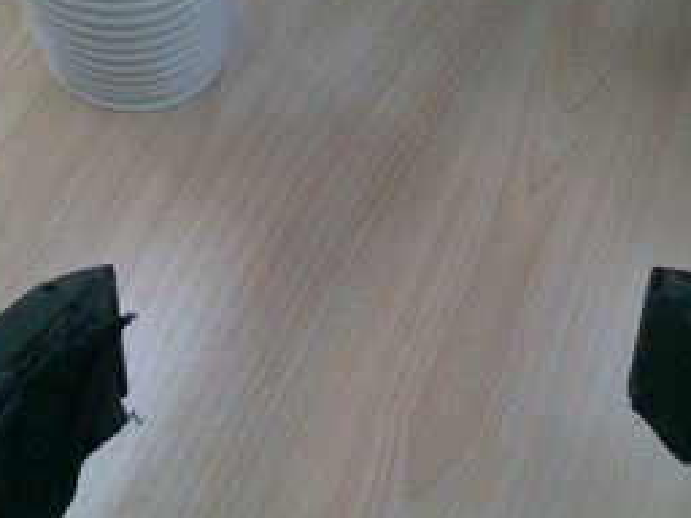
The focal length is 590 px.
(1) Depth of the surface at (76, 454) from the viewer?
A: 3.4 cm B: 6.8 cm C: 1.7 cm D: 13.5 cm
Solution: B
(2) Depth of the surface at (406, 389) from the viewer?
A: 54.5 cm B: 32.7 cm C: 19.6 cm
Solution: C
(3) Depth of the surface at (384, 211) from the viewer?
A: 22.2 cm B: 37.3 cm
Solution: A
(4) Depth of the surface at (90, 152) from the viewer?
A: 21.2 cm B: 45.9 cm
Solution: A
